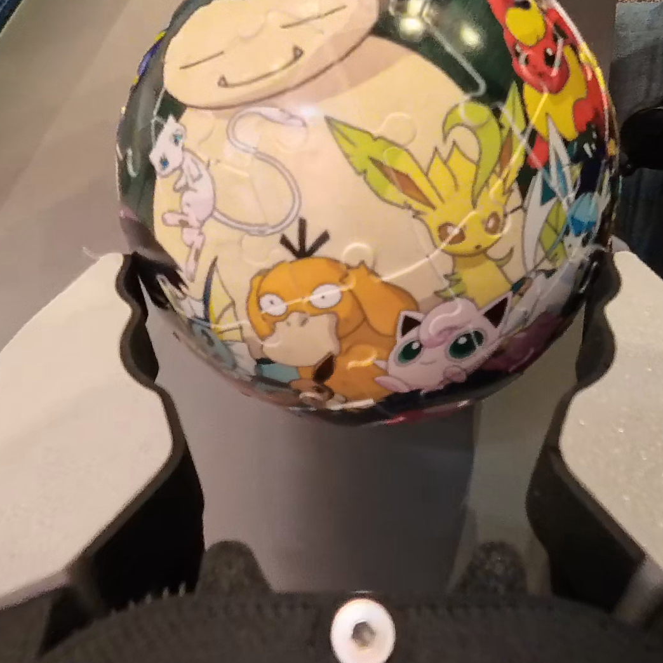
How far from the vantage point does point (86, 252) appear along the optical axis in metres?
0.21

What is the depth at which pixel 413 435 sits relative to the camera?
0.20 meters

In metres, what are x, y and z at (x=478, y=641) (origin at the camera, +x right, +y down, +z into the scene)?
(0.014, 0.029, 0.051)

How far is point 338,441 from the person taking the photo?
0.20 m

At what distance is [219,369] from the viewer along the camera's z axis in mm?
117

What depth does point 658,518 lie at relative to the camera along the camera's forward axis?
0.206ft

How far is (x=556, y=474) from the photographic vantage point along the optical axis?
69 millimetres

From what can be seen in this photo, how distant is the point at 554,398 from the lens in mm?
202

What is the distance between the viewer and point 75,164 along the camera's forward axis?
0.22 meters

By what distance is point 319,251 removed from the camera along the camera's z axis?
0.09 meters
